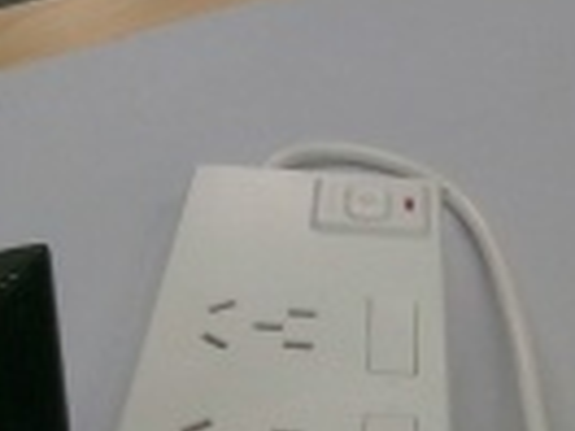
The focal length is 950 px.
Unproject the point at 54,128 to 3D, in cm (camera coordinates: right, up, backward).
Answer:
(-9.3, 3.5, -39.1)

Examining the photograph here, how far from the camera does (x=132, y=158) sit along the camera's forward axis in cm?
37.4

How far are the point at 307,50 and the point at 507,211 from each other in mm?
139

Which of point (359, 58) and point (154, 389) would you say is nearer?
point (154, 389)

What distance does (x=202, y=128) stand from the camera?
1.288 feet

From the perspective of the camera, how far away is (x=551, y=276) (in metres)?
0.325

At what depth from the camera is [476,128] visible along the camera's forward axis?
0.397 metres

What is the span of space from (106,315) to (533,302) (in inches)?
5.55

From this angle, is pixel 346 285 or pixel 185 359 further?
pixel 346 285

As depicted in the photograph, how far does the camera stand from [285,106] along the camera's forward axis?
15.97 inches

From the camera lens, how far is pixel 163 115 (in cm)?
40.0

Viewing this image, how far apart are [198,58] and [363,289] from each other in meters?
0.190

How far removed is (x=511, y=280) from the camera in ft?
1.000

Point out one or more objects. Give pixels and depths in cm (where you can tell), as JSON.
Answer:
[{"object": "cord", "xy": [520, 341]}, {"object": "switch", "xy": [372, 206], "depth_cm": 31.0}]

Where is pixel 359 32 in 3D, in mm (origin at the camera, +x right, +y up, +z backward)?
(36, 88, -457)

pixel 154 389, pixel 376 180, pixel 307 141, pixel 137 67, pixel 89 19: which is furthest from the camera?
pixel 89 19

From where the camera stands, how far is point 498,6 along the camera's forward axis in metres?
0.483

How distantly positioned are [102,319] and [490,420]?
12.6 centimetres
